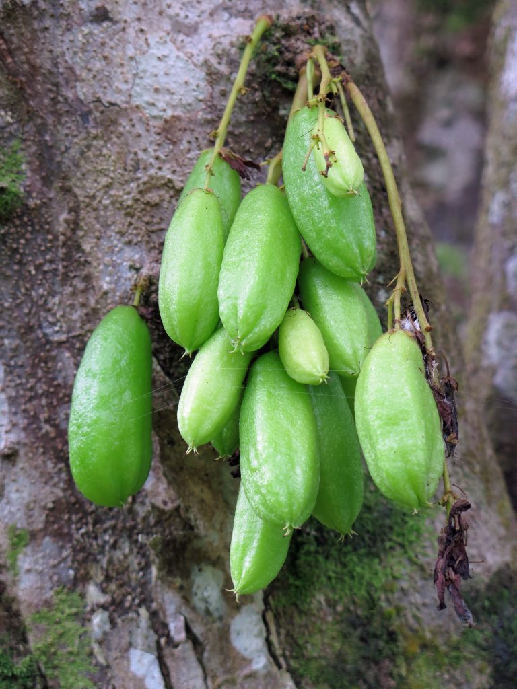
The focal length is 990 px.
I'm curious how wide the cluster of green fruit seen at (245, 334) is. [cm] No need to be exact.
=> ~10cm.
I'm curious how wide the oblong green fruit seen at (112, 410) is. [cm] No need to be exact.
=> ~3cm.
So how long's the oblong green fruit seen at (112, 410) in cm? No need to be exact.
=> ~7cm.
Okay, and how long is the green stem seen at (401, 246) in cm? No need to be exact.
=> ~14cm.
